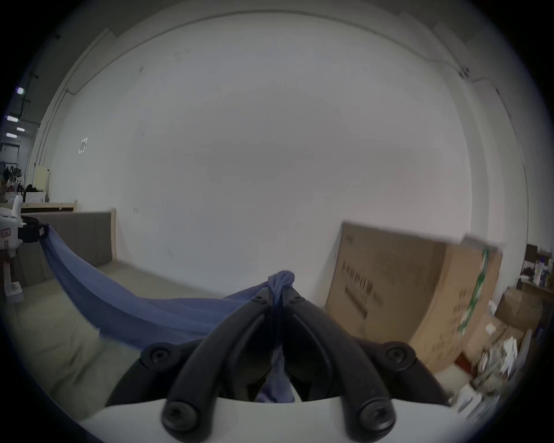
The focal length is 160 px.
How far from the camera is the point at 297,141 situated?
77.0 centimetres

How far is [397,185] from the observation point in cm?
75.9

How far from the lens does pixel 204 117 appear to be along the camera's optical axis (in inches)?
30.71

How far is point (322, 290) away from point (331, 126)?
0.888 metres

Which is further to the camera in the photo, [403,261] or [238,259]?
[238,259]

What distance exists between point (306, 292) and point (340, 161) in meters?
0.702

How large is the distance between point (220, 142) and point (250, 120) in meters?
0.202

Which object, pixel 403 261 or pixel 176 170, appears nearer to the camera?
pixel 403 261

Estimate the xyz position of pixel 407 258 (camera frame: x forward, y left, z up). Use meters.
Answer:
(0.296, -0.304, -0.086)

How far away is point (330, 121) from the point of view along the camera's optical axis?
75.5 centimetres

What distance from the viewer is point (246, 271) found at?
0.815m

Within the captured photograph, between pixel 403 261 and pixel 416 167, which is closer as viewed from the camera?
pixel 403 261

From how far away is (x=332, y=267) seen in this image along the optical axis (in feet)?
2.631

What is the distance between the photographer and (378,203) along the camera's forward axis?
30.39 inches

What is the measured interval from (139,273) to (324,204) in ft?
3.852

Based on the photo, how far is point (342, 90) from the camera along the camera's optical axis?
74.0cm

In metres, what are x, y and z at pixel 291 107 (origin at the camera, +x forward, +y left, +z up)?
(0.761, -0.081, 0.632)

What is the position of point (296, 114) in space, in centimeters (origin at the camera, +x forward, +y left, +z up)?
(76.2, -10.7, 57.7)

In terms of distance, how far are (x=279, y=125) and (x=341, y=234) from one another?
2.146 feet

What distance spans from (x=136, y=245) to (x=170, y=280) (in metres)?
0.360

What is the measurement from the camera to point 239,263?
32.08 inches
